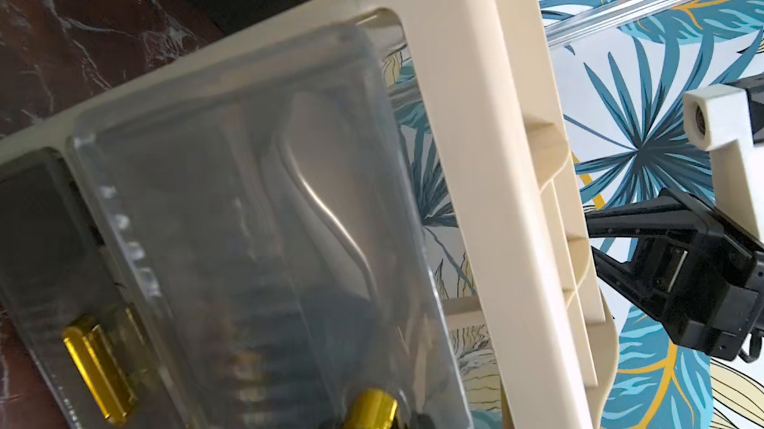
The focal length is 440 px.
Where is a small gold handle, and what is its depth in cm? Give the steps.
Location: (86, 341)
Endpoints: (76, 321), (126, 421)
Apparent span = √((126 − 76)² + (421 − 321)²) = 112 px
Actual span ≈ 5.2 cm
Depth = focal length × actual span ÷ apparent span = 440 × 5.2 ÷ 112 = 20.4 cm
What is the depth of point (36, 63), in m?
0.270
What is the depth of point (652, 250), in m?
0.286
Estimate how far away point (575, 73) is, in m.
0.843
